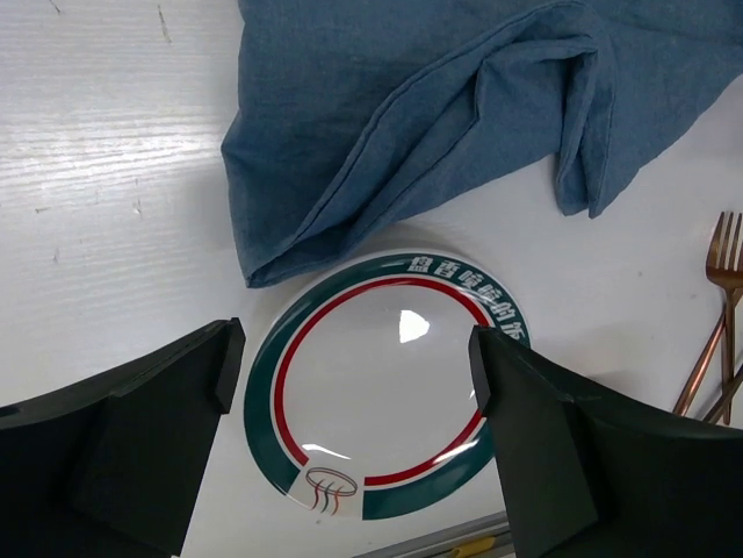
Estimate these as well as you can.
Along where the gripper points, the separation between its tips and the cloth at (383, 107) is 0.13 metres.
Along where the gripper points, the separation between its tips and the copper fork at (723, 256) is 0.17 metres.
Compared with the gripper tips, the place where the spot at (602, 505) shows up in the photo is lower.
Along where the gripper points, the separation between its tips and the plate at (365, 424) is 0.05 metres.
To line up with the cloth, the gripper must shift right.
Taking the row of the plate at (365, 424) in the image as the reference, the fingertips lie above it.
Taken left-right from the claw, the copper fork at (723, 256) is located 0.29 metres to the right.
